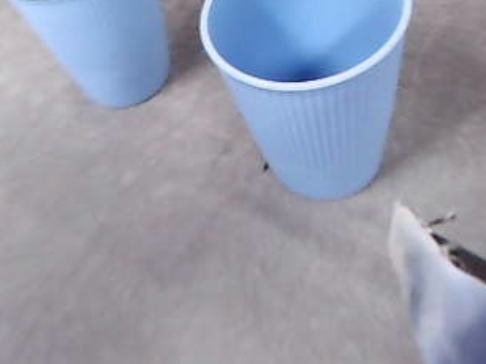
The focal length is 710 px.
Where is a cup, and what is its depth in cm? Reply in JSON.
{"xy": [303, 24], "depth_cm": 33.5}
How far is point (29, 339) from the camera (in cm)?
34.5
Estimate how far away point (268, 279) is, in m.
0.33
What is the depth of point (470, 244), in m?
0.32
